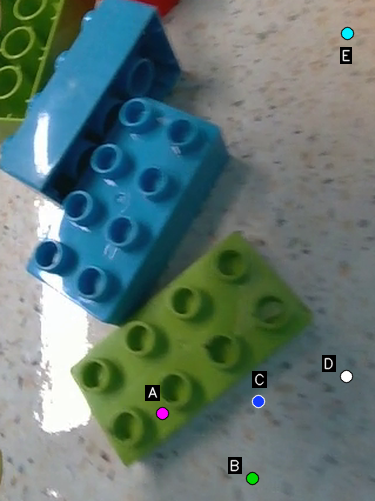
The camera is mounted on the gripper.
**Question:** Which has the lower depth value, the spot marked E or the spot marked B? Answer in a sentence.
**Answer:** Between the spot marked E and the spot marked B, the one closer to the camera is the spot marked B.

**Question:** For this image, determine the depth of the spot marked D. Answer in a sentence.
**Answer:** As far as I can tell, the spot marked D is 125 mm from the camera.

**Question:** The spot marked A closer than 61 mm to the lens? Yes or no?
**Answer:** no

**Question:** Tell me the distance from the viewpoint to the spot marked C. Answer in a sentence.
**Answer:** The z-distance from the camera to the spot marked C is 128 mm.

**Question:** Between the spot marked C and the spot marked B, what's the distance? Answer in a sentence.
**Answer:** Taking depth into account, the spot marked C and the spot marked B are 19 mm apart.

